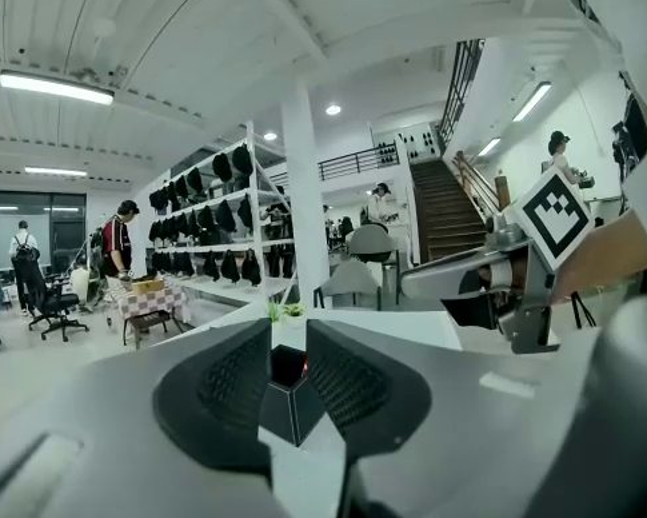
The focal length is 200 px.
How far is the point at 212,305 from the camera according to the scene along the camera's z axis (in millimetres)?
2561

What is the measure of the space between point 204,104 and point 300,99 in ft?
4.412

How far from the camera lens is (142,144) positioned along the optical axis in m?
2.110

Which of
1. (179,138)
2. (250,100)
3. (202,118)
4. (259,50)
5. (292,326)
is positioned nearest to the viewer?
(292,326)

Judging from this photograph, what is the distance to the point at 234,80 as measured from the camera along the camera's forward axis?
1.519 meters

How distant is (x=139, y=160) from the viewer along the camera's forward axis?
8.265 feet

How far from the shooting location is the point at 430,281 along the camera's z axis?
0.635 ft

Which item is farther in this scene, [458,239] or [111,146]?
[458,239]

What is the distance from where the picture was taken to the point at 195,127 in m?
1.956

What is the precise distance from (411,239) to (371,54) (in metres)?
2.555

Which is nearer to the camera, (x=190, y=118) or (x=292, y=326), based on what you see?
(x=292, y=326)

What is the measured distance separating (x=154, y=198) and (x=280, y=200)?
1725mm

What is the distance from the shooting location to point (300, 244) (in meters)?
1.749

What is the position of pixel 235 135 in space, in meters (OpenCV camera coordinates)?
(-2.618, -3.737, 5.009)

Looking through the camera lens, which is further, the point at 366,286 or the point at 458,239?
the point at 458,239

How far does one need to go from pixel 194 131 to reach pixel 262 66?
4.432 ft

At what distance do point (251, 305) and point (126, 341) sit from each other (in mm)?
2082

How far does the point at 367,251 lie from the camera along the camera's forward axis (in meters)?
1.887

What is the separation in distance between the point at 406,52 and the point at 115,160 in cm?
455.3

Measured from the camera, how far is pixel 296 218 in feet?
5.658

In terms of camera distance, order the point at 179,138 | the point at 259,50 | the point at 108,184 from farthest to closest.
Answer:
the point at 108,184 → the point at 179,138 → the point at 259,50

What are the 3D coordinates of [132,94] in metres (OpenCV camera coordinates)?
(-2.026, -1.732, 1.122)

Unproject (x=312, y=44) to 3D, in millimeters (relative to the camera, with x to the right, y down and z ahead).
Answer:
(-12, -1734, 1105)
